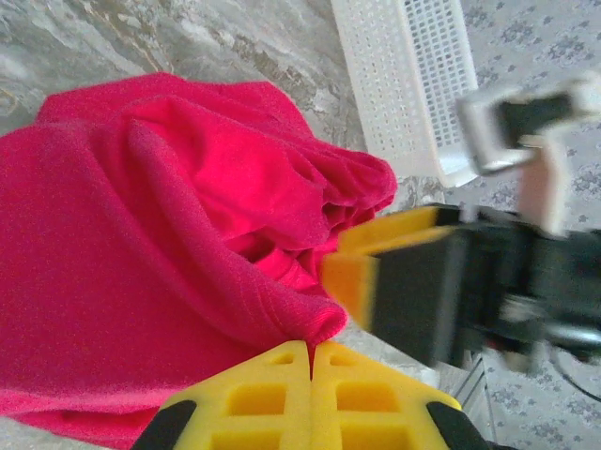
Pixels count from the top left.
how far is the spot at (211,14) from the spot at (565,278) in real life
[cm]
About 33.5 cm.

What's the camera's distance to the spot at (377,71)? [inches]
I'd estimate 17.6 in.

